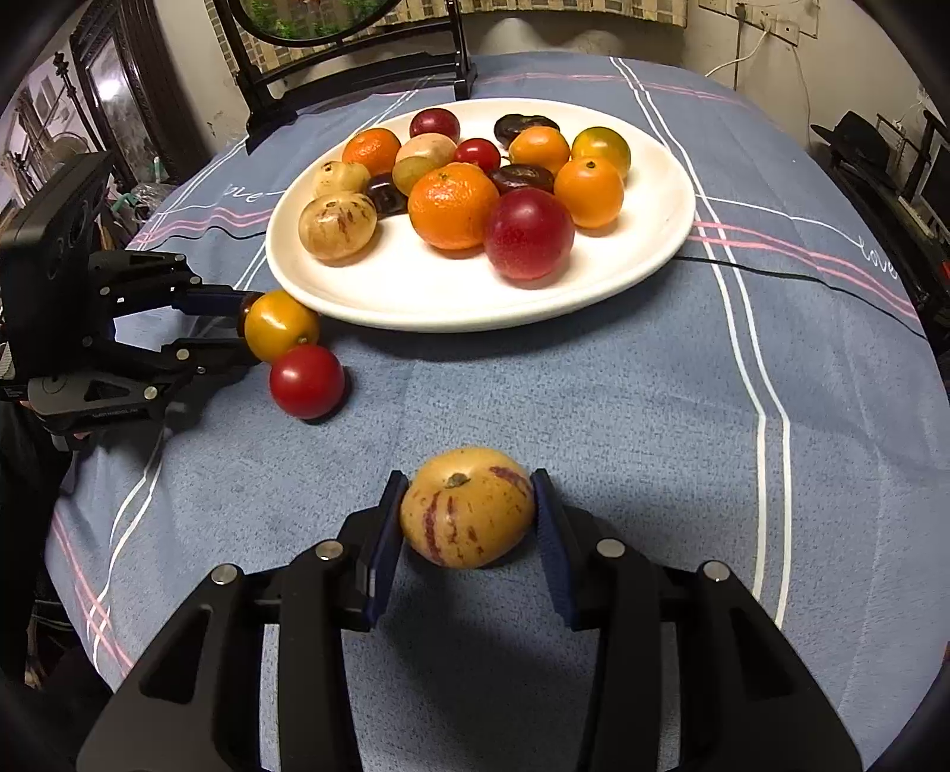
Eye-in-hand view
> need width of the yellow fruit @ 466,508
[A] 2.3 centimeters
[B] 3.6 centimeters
[B]
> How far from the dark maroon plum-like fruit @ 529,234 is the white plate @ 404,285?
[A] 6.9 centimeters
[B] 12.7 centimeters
[A]
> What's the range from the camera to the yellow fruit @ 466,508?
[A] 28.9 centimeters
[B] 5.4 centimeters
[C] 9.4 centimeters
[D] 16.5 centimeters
[C]
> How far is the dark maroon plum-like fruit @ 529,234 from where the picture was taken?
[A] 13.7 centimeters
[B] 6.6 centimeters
[A]
